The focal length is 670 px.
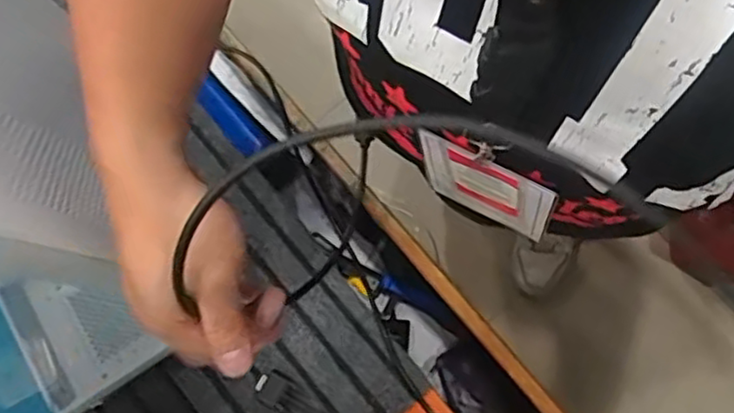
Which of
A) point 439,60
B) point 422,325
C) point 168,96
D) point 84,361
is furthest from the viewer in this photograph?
point 422,325

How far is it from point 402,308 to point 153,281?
50.3cm

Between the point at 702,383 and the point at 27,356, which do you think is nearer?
the point at 27,356

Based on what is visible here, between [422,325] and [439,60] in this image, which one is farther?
[422,325]

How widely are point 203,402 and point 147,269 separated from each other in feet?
1.231

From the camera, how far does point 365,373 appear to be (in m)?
0.715

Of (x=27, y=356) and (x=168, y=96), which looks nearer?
(x=168, y=96)

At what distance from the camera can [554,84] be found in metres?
0.307

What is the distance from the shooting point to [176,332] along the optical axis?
43.0 cm

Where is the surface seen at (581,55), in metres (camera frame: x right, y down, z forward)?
(0.094, -0.066, 0.280)

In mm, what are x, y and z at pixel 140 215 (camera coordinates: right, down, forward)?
(-122, 4, 405)

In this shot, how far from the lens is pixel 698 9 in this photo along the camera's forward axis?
22.7cm

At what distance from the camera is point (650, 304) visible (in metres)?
1.419

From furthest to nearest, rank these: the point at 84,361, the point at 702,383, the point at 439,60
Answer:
the point at 702,383 > the point at 84,361 > the point at 439,60

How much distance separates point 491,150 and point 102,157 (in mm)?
219

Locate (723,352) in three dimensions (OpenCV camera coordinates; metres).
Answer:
(0.773, 0.318, 1.360)

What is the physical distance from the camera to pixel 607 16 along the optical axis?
0.257 m

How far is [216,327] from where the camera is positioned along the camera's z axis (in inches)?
16.42

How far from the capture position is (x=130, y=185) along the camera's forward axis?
0.406 meters

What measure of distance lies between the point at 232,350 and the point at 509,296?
42.78 inches

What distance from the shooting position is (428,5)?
0.327 meters

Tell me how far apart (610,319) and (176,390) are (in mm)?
993

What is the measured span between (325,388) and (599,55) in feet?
1.706
